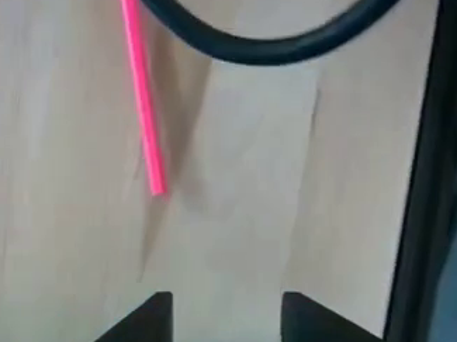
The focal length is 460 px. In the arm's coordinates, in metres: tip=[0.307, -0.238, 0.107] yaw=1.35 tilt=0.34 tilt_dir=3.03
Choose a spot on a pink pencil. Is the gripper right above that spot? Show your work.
Pink pencil: at (153, 189)
Spot straight below the gripper: (223, 272)
Gap right in the image ≈ -0.035 m
Gap up in the image ≈ 0.041 m
Image right, in the arm's axes = (cos(yaw), sin(yaw)) = (cos(1.35), sin(1.35)) = (0.219, 0.976)
Image up, in the arm's axes = (-sin(yaw), cos(yaw)) = (-0.976, 0.219)
Move = gap right × image right + gap up × image up = -0.035 × (0.219, 0.976) + 0.041 × (-0.976, 0.219) = (-0.048, -0.025) m
Target = tip + move = (0.307, -0.238) + (-0.048, -0.025) = (0.259, -0.263) m
Distance to move = √((-0.048)² + (-0.025)²) = 0.054 m
Lined up (within 0.02 m)? 0.054 ≥ 0.02, so no
